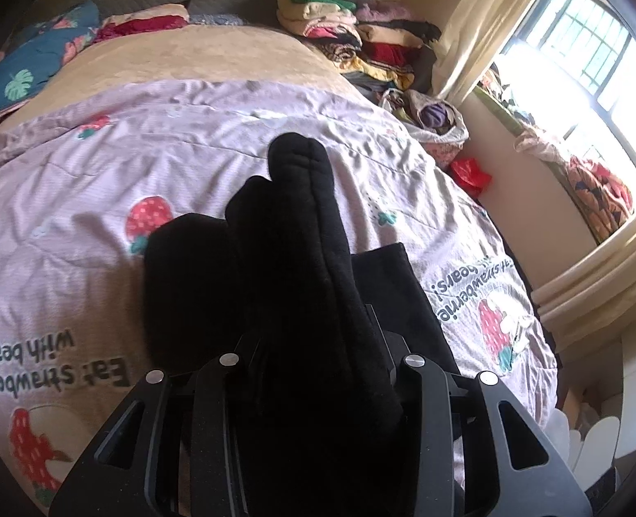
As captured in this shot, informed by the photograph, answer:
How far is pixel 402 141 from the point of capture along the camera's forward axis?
0.502 m

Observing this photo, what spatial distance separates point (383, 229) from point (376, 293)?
10.7cm

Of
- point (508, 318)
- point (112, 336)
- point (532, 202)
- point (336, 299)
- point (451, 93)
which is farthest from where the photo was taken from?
point (451, 93)

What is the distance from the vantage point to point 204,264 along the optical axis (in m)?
0.172

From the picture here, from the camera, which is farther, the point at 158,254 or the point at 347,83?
the point at 347,83

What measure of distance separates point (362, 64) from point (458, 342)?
1546 millimetres

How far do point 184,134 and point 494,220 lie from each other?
1.790 m

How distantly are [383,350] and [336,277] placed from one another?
3.1cm

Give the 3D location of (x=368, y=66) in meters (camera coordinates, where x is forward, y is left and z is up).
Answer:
(1.192, -0.305, 1.159)

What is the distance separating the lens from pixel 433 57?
1.196 meters

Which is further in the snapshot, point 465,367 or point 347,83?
point 347,83

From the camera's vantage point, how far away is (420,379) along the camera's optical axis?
0.219ft

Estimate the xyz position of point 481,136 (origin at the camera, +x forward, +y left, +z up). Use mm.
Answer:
(1328, -1121, 830)

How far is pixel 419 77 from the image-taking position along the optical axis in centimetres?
133.7

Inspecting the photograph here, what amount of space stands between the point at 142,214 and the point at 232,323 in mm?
155

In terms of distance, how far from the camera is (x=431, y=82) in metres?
1.312

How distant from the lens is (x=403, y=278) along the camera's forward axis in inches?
9.52

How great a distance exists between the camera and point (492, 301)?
32.0 centimetres

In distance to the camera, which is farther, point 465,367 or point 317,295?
point 465,367

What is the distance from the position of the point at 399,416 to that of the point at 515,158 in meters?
1.789

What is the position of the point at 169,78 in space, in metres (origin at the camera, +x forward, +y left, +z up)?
(0.400, 0.345, 0.414)

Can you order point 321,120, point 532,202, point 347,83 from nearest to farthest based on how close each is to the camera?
point 321,120, point 347,83, point 532,202

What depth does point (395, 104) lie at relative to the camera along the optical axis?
1232 millimetres
